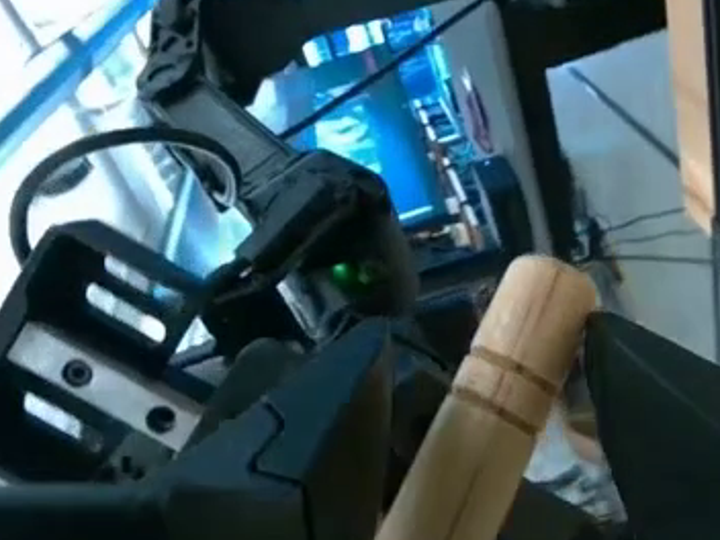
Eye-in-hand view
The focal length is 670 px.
### How long is a straight line from the fingertips to the wooden tool handle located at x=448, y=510? A rough figure will do.
About 3 cm

